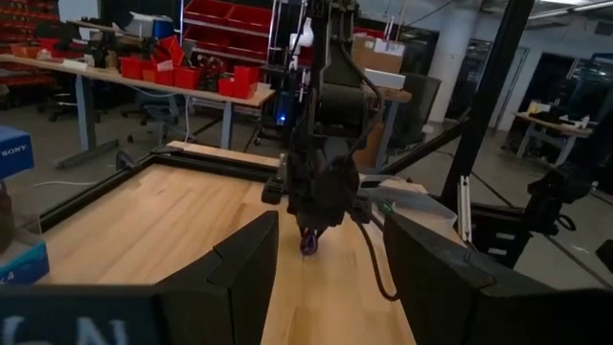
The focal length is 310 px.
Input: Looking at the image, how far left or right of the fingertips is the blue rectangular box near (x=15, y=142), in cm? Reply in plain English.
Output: Around 30.8 centimeters to the left.
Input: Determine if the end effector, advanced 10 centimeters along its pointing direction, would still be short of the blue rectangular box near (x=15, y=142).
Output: Yes
